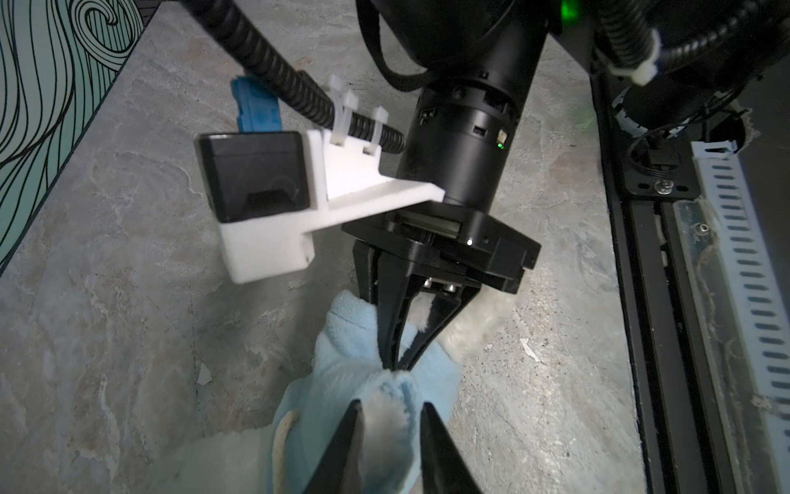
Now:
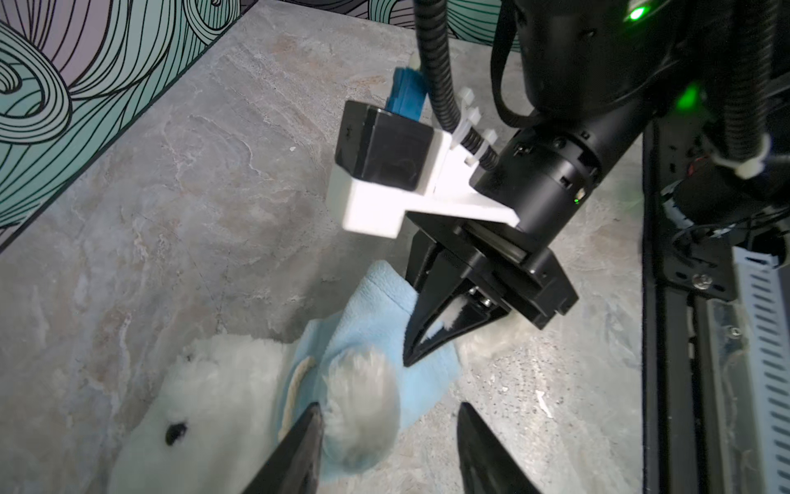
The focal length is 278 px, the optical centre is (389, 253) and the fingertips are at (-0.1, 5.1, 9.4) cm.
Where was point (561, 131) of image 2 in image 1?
[456, 80]
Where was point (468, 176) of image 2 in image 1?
[374, 166]
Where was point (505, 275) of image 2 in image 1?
[453, 254]
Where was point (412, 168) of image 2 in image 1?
[290, 184]
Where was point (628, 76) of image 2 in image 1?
[485, 4]
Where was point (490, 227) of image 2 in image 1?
[418, 210]
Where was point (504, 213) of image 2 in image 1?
[423, 190]
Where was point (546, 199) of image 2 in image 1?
[470, 157]
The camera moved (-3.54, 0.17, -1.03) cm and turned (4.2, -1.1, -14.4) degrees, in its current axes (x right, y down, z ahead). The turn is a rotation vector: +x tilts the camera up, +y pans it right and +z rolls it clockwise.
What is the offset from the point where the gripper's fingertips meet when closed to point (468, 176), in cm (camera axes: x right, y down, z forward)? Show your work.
Same point in image 1: (374, 166)
Lens distortion: small
Corrected for the turn = (374, 166) rotated by (-4.2, 1.1, 14.4) degrees = (399, 187)
Disparity in x = 399 − 468 = -69 px
Pixels from centre = 399 − 389 = 10 px
Depth = (focal length × move right − pixels from centre × move ahead) ÷ disparity = (278 × (-3.54) − 10 × (-1.03)) ÷ (-69) = (-984.12 − (-10.3)) ÷ (-69) = -973.82 ÷ (-69) = 14.1 cm
Right of the camera ≈ 4.0 cm
Down from the camera ≈ -3.7 cm
From the fingertips = (right, down, depth) − fingertips = (4.0, -3.7, 14.1) − (-0.1, 5.1, 9.4) = (4.1, -8.8, 4.7) cm
Between the fingers? no
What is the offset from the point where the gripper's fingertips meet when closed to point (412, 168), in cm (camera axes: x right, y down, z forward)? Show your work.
Same point in image 1: (290, 184)
Lens distortion: small
Corrected for the turn = (290, 184) rotated by (-4.2, 1.1, 14.4) degrees = (315, 184)
Disparity in x = 315 − 412 = -97 px
Pixels from centre = 315 − 389 = -74 px
Depth = (focal length × move right − pixels from centre × move ahead) ÷ disparity = (278 × (-3.54) − (-74) × (-1.03)) ÷ (-97) = (-984.12 − 76.22) ÷ (-97) = -1060.34 ÷ (-97) = 10.9 cm
Right of the camera = (x − centre x) × depth ÷ focal length = (412 − 389) × 10.9 ÷ 278 = 0.9 cm
Down from the camera = (y − centre y) × depth ÷ focal length = (168 − 253) × 10.9 ÷ 278 = -3.3 cm
From the fingertips = (right, down, depth) − fingertips = (0.9, -3.3, 10.9) − (-0.1, 5.1, 9.4) = (1.0, -8.4, 1.5) cm
Between the fingers? no
